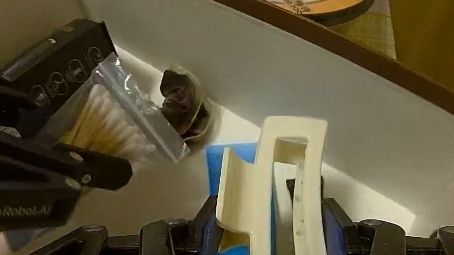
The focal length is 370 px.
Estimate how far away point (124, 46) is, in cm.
30.6
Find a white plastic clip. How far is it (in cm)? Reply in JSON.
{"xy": [292, 140], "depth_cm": 15.6}
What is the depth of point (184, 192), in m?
0.24
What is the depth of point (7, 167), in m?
0.10
